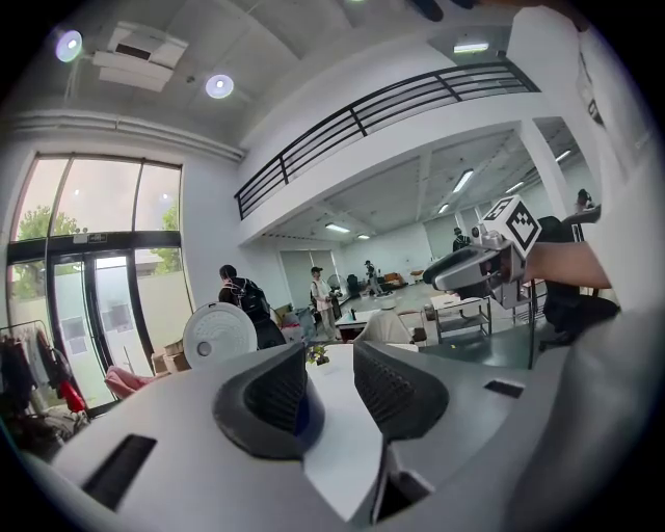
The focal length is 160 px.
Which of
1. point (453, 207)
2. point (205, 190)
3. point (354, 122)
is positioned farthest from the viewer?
point (453, 207)

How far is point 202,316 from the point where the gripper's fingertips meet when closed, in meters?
0.523

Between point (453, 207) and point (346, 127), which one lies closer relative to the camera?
point (346, 127)

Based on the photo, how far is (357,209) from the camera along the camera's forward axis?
386.3 centimetres

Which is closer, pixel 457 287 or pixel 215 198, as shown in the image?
pixel 457 287

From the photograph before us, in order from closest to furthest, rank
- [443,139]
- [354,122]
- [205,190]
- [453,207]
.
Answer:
[443,139]
[354,122]
[205,190]
[453,207]

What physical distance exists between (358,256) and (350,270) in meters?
0.711

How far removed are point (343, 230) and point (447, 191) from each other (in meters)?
3.324

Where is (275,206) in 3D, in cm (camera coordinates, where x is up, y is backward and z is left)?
(106.7, -260.6, 91.7)

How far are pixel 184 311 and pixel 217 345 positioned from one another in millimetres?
2961

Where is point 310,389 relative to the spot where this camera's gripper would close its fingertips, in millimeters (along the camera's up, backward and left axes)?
(-307, -281, 59)

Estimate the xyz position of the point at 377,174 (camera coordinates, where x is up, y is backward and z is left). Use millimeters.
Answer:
(1593, -2408, -859)

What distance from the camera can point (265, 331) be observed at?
5.323 ft

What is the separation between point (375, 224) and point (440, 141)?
14.245 ft

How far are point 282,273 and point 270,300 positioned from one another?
0.884 m

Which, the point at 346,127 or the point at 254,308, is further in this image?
the point at 346,127

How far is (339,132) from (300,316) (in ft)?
12.698

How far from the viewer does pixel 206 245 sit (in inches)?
105.83

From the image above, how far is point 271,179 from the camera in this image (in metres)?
2.838

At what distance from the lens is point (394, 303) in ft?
14.552

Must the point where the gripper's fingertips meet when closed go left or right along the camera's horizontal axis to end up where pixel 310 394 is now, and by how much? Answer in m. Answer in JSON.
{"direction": "left", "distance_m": 0.058}

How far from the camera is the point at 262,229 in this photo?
9.377 feet

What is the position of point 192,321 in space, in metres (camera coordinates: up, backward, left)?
(-0.170, -0.380, 0.414)

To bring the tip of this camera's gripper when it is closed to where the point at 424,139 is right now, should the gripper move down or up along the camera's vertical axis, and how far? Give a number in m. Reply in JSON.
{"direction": "up", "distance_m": 1.590}

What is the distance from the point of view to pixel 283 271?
4330 mm

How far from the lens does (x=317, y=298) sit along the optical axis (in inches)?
134.72

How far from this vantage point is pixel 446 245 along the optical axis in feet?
16.947
